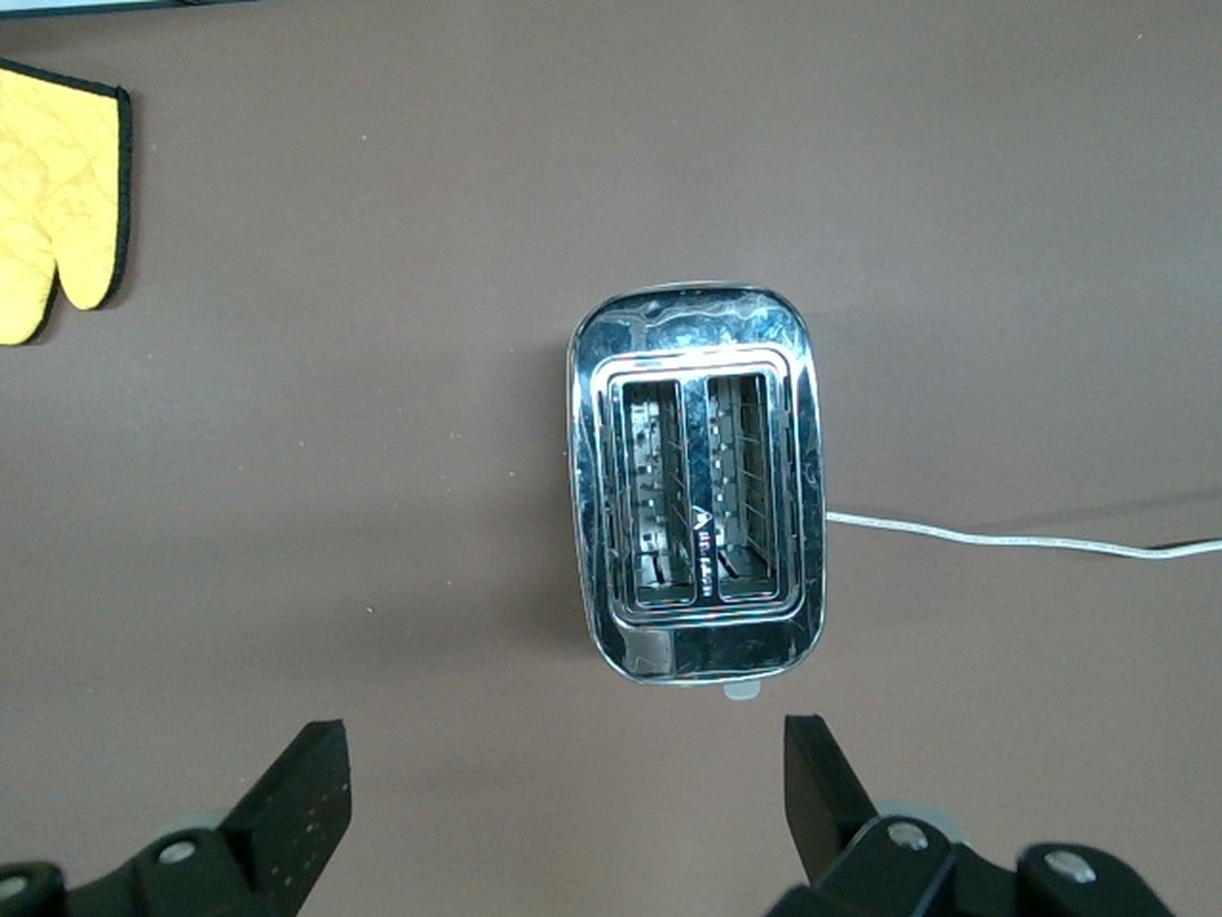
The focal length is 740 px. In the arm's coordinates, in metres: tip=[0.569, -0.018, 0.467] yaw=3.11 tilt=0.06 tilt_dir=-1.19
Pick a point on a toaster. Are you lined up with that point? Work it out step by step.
Toaster: pixel (697, 484)
Spot straight below the gripper: (605, 529)
Gap right in the picture ≈ 0.056 m
Gap up in the picture ≈ 0.027 m
Picture right, in the arm's axes = (cos(yaw), sin(yaw)) = (cos(3.11), sin(3.11)) = (-1.000, 0.032)
Picture up, in the arm's axes = (-sin(yaw), cos(yaw)) = (-0.032, -1.000)
Move = gap right × picture right + gap up × picture up = 0.056 × (-1.000, 0.032) + 0.027 × (-0.032, -1.000) = (-0.057, -0.025) m
Target = tip + move = (0.569, -0.018) + (-0.057, -0.025) = (0.512, -0.043) m
Length of the move = √((-0.057)² + (-0.025)²) = 0.062 m
Lined up (within 0.02 m)? 0.062 ≥ 0.02, so no
